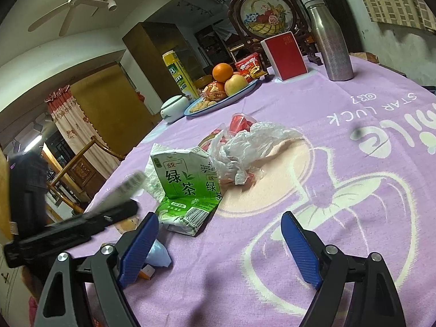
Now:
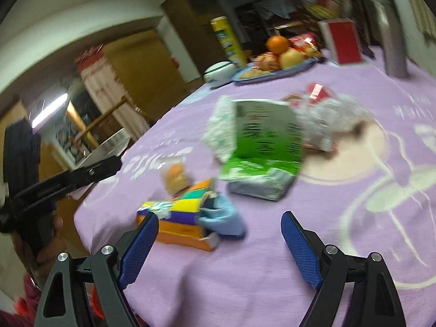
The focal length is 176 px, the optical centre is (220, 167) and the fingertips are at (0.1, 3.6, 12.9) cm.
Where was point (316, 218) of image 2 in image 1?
[225, 250]
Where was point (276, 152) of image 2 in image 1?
[198, 191]
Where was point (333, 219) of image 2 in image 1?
[239, 250]
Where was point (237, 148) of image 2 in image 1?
[167, 191]
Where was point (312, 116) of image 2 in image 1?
[221, 155]
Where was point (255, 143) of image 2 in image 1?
[180, 186]
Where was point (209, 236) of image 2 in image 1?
[145, 267]
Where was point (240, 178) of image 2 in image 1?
[164, 220]
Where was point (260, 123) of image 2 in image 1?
[176, 169]
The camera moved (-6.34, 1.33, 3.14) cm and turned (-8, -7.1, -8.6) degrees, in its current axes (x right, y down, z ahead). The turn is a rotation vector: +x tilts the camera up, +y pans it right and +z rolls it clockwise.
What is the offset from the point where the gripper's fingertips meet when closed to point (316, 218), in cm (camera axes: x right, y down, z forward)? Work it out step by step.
In image 1: (225, 250)
Lens distortion: too large to triangulate
Estimated depth ≈ 11.8 cm
Right of the camera ≈ 7.4 cm
Down from the camera ≈ 4.0 cm
Offset = (right, down, depth) − fingertips = (7.4, 4.0, 11.8) − (0.1, 3.6, 12.9) = (7.3, 0.4, -1.1) cm
Between the fingers? no
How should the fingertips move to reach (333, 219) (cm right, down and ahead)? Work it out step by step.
In image 1: (239, 250)
Lens distortion: too large to triangulate
Estimated depth ≈ 11.0 cm
Right of the camera ≈ 8.6 cm
Down from the camera ≈ 3.9 cm
Offset = (right, down, depth) − fingertips = (8.6, 3.9, 11.0) − (0.1, 3.6, 12.9) = (8.5, 0.3, -1.9) cm
Between the fingers? no
